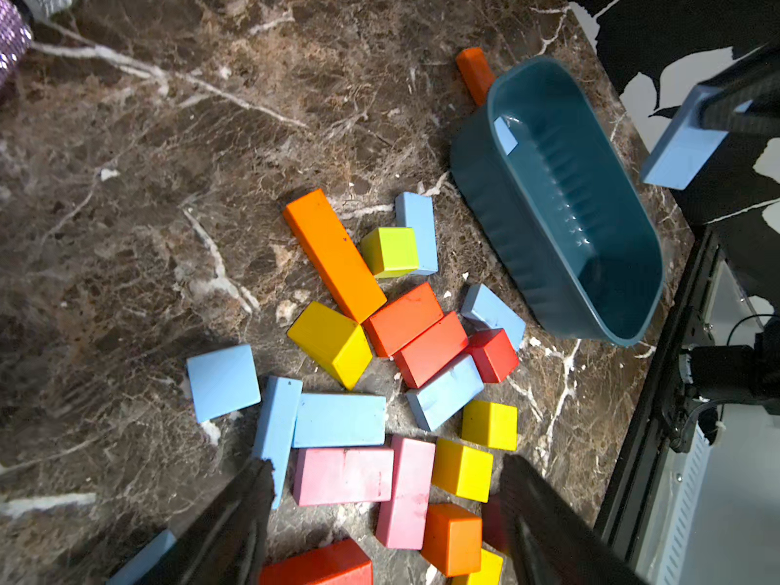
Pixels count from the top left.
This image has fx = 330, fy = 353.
Operator: on the wrist cam picture how far up or down is the pink bar at column 401, row 520 from where the fingers aim
(Unit: inches)
Robot: Down by 5 in.
Operator: how far till the fingertips are even with the red block at column 440, row 344
(Unit: inches)
Robot: Around 6 in.
Operator: How distant is the blue block at column 222, row 374 from the gripper fingertips, in inches?
Robot: Around 4 in.
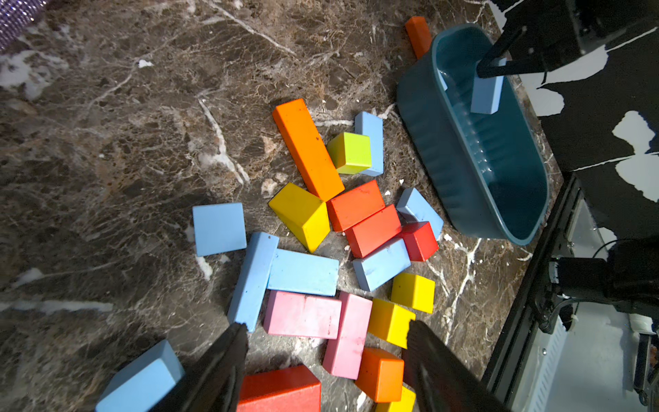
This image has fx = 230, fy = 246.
Operator: how far till the fingertips are even with the matte sky-blue block at column 300, row 272
(Unit: inches)
Robot: Around 3 in.
Operator: How distant is the pink bar at column 298, row 315 from the gripper fingertips, in inches?
Robot: Around 4 in.
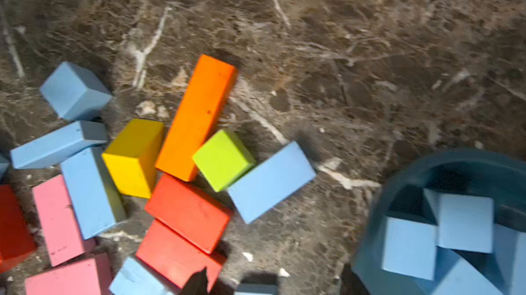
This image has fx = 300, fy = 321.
Operator: how far till the fingertips are even with the blue block at column 284, row 172
(Unit: inches)
Robot: Around 4 in.
Operator: How distant is the pink block at column 64, row 244 from the gripper fingertips, in inches?
Robot: Around 8 in.
